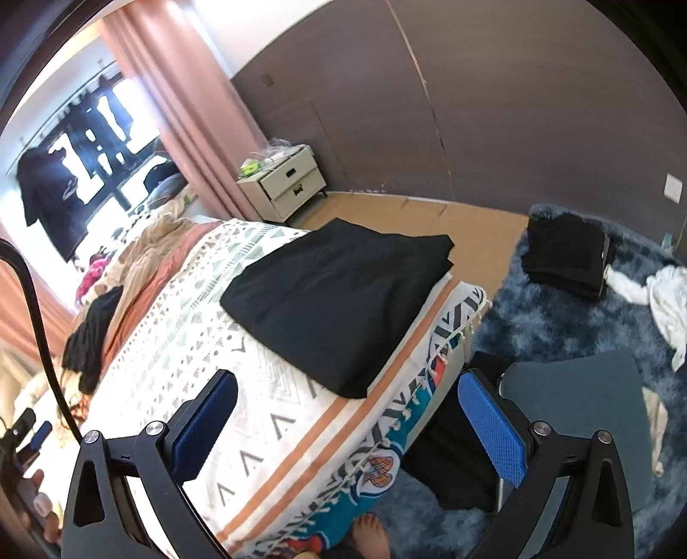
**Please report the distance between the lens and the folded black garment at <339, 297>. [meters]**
I'd estimate 0.388 meters.

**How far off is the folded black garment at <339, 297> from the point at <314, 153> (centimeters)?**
It comes to 150.4 centimeters.

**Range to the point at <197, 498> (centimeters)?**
Close to 29.3 centimeters.

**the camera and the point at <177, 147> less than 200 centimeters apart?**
Yep

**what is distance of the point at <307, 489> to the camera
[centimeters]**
Depth: 29.6 centimeters.

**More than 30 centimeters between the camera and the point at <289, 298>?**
Yep

